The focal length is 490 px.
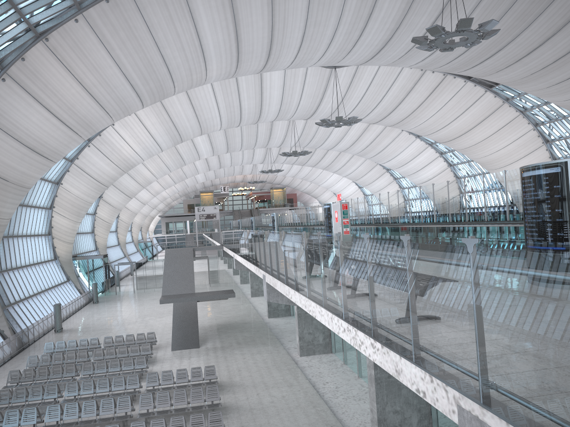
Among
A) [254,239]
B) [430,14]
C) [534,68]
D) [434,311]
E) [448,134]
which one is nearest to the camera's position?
[434,311]

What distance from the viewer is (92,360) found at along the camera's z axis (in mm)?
22717

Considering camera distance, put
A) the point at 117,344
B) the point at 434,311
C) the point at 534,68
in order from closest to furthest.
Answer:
the point at 434,311 < the point at 117,344 < the point at 534,68

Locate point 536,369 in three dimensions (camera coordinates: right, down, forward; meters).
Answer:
(1.32, 0.82, 2.58)

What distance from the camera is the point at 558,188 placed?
715 centimetres

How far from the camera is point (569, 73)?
33169mm

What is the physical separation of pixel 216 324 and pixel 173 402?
1504cm

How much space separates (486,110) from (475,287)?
4927 centimetres

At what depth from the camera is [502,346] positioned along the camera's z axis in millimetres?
2864

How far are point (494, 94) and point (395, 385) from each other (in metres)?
39.8

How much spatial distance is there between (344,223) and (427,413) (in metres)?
6.83

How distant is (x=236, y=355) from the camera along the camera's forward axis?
23.6m

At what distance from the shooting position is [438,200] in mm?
16245

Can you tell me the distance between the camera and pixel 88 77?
81.7 feet

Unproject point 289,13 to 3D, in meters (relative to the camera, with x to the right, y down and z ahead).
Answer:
(0.22, -10.70, 26.40)

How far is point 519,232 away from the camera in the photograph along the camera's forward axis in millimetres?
9936

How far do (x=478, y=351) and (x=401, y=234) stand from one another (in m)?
12.8

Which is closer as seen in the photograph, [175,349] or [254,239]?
[254,239]

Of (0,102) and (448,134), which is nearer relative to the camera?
(0,102)

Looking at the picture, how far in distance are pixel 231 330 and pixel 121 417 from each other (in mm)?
13879

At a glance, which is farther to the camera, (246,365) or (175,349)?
(175,349)

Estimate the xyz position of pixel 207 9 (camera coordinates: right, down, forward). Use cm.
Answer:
(-384, -1020, 2460)

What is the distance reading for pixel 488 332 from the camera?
9.82 feet
